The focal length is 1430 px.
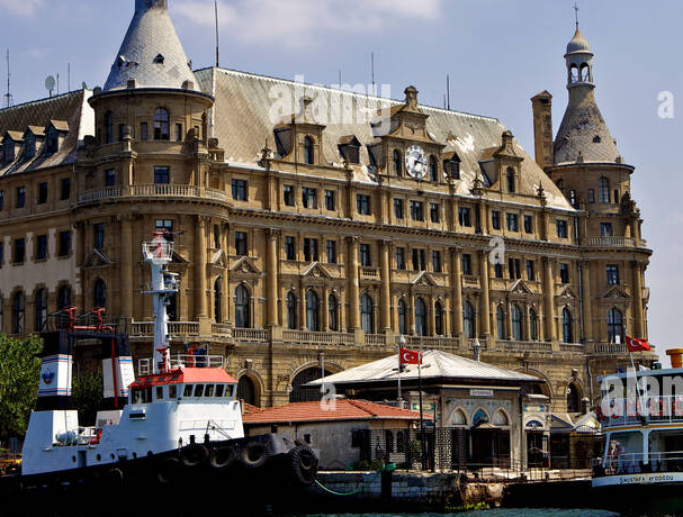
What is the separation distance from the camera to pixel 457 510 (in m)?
65.9

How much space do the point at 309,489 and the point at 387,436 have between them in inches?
520

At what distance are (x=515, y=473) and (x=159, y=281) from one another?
2348cm

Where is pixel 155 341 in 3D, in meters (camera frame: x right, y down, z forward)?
(-8.41, 3.73, 65.23)

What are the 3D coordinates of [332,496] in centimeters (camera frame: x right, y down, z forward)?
(-41, 1071, 6554)

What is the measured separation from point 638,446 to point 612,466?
4.70 feet

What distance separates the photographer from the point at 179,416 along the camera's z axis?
62.1m

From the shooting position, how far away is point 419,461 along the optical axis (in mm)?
73753

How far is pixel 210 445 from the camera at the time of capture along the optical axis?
59582mm

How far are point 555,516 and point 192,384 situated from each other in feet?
54.1

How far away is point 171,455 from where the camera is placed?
59440mm

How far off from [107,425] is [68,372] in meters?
3.96

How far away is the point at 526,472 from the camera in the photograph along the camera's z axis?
266 feet

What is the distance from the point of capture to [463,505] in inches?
2633

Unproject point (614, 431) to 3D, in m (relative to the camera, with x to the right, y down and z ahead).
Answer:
(11.52, 7.25, 61.13)

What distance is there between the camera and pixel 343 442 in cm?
7466

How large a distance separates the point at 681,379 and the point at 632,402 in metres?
2.23

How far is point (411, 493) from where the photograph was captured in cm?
6645
